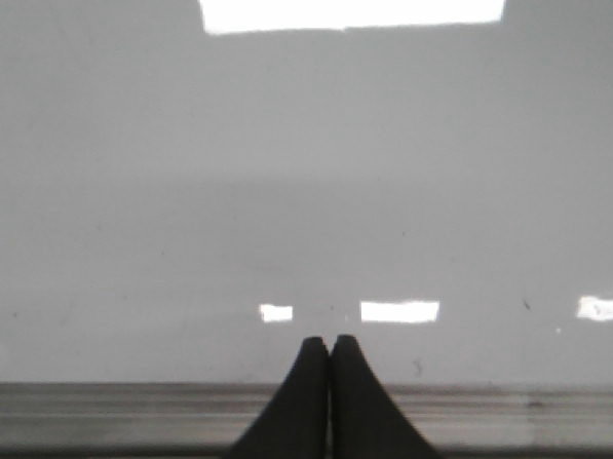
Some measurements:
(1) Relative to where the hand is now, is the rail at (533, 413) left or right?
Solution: right
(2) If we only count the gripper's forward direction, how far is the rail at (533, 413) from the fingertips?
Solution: 31mm
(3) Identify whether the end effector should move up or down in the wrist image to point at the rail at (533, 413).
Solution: down
